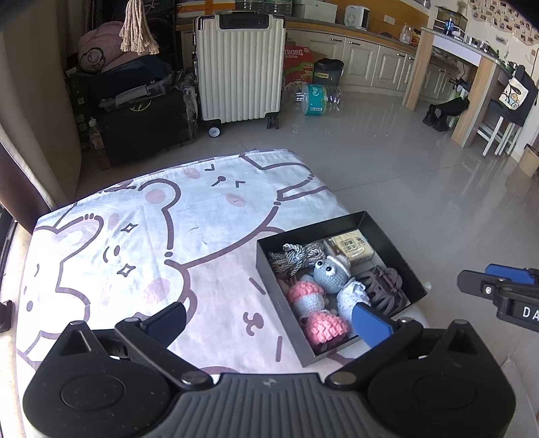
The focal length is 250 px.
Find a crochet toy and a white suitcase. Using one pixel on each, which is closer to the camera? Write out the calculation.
Crochet toy: at (306, 295), depth ≈ 31.4 cm
White suitcase: at (238, 48), depth ≈ 72.3 cm
Compare the depths: 31.4 < 72.3
Closer to the camera: crochet toy
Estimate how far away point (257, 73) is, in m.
0.833
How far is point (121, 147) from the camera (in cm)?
77.4
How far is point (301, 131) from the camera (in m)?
1.047
